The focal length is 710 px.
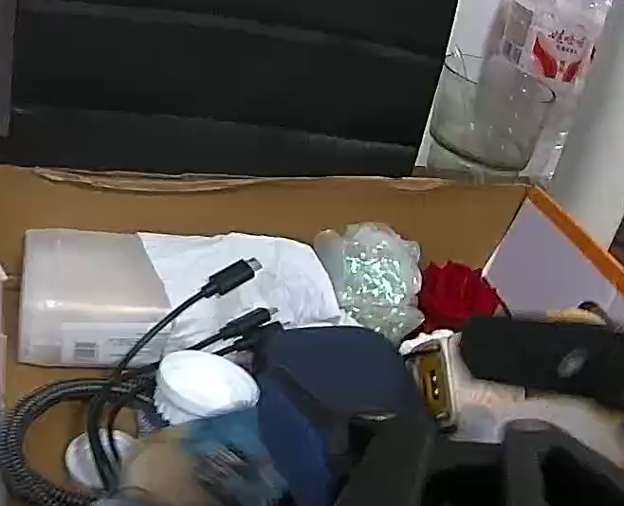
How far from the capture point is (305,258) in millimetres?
329

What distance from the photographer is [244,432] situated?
0.229 meters

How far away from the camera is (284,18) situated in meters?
0.385

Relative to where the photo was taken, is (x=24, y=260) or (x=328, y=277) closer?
(x=24, y=260)

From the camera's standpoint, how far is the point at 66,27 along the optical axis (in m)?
0.353

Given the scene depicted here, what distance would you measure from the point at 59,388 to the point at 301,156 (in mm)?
217

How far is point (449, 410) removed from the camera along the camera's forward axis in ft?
0.941

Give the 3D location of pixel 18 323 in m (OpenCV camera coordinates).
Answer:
(-0.122, 0.031, 0.278)

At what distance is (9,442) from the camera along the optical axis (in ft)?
0.801

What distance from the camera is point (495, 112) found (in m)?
0.534

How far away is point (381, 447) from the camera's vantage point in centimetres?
9.4

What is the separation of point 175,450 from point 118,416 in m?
0.059

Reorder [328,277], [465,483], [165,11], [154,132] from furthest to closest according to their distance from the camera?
[154,132] > [165,11] > [328,277] > [465,483]

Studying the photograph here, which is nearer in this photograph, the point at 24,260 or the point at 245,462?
the point at 245,462

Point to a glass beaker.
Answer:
[493, 114]

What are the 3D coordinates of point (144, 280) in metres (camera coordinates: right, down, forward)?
(-0.072, 0.012, 0.300)

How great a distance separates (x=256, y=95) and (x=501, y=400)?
0.223m

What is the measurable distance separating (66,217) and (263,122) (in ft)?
0.472
